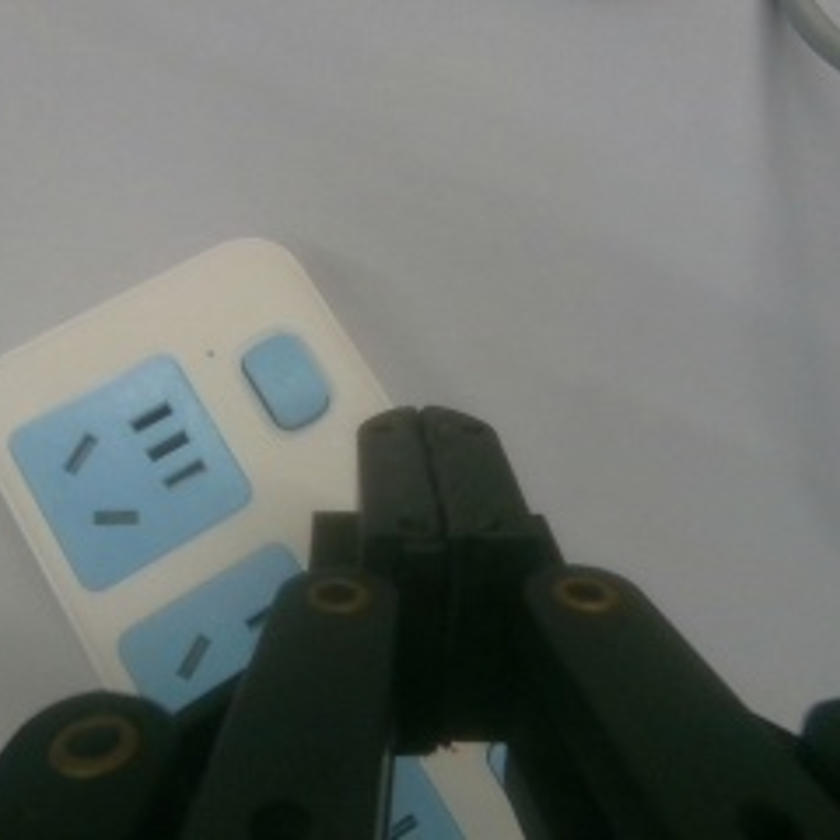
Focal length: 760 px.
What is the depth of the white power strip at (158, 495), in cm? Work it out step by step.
Real size ≈ 6.8 cm
Opposite edges: (41, 558), (375, 381)
Apparent size = sqrt((375 - 41)^2 + (558 - 381)^2) = 378 px
Depth = focal length * real size / apparent size = 760 * 6.8 / 378 = 13.7 cm
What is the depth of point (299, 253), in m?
0.18
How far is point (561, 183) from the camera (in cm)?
19.5
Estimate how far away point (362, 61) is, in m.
0.20
